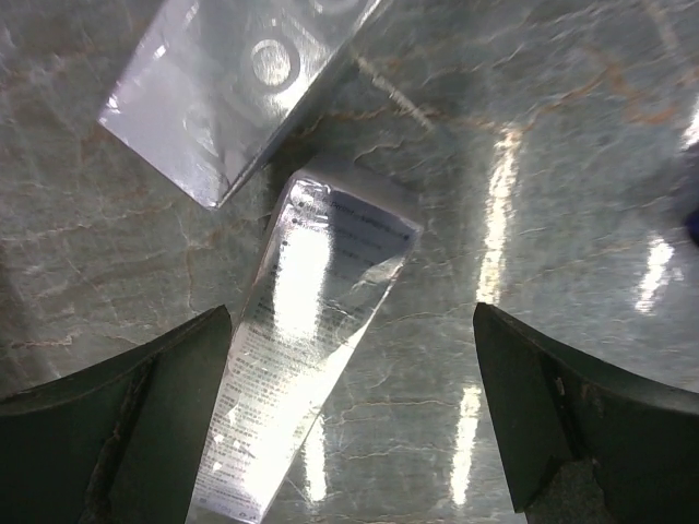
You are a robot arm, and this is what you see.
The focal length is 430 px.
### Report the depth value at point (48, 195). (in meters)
0.179

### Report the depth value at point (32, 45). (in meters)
0.154

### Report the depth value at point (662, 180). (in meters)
0.159

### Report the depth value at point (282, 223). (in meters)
0.138

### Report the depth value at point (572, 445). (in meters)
0.082

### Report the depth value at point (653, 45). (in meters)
0.141

